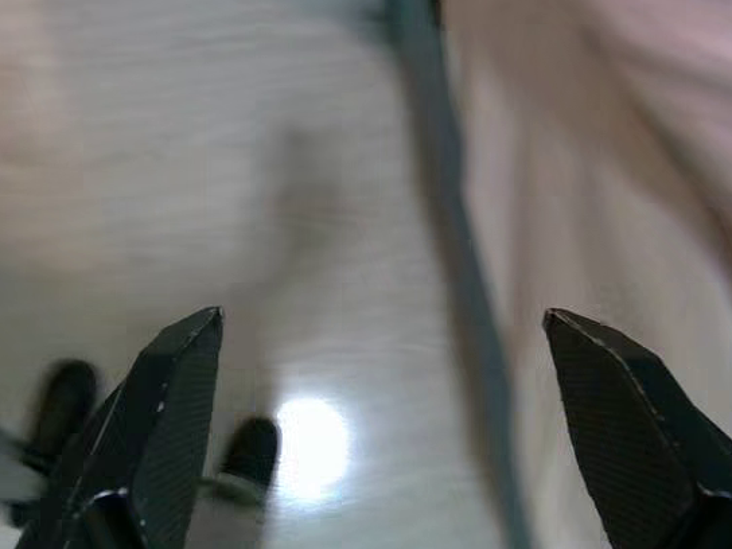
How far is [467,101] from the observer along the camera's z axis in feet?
1.067

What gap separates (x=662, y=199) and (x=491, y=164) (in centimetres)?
9.3

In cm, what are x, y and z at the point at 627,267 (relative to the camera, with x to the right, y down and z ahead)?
(12.8, -0.4, 27.3)

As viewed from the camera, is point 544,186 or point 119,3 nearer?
point 544,186

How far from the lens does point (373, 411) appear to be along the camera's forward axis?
0.637 meters

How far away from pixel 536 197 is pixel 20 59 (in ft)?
2.533

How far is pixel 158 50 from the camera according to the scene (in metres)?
0.764

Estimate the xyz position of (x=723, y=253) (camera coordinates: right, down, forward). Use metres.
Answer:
(0.171, -0.010, 0.269)

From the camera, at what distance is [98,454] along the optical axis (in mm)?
69

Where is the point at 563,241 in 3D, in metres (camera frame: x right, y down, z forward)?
(0.102, -0.017, 0.287)

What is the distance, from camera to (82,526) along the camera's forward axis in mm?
62

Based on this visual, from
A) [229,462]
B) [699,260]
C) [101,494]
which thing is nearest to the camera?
[101,494]

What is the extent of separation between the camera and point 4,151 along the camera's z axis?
723mm

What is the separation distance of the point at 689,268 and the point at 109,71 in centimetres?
76.2

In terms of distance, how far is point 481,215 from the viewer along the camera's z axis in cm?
35.0

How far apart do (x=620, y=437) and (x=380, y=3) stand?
826 millimetres

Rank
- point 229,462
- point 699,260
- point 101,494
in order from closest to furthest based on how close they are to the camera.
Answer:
point 101,494
point 699,260
point 229,462

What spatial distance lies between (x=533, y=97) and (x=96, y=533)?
28.2cm

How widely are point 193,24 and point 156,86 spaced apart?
0.105m

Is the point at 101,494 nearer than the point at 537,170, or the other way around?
the point at 101,494

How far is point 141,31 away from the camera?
0.765 metres

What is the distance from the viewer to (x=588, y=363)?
0.318ft

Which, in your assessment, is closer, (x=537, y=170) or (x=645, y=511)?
(x=645, y=511)
